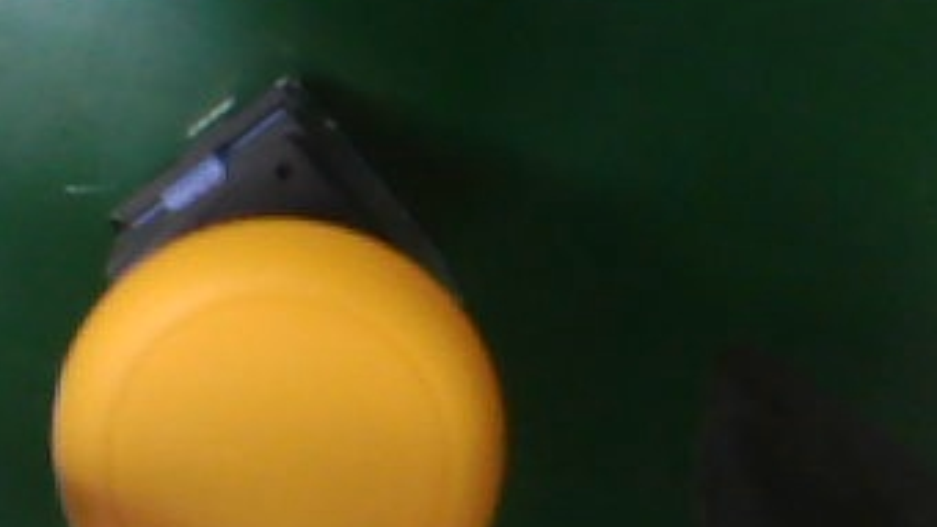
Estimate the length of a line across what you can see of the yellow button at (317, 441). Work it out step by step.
Physical size ≈ 3.8 cm
Edges: (53, 441), (502, 441)
Size in the image = 502 − 53 = 449 px
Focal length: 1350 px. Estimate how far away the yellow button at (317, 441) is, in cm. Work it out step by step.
Depth = focal length × physical size / size in the image = 1350 × 3.8 / 449 = 11.4 cm
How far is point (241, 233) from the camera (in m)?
0.117
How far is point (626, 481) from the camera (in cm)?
19.6
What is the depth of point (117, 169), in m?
0.191
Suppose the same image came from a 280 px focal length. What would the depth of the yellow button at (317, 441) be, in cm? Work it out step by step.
Depth = focal length × physical size / size in the image = 280 × 3.8 / 449 = 2.4 cm
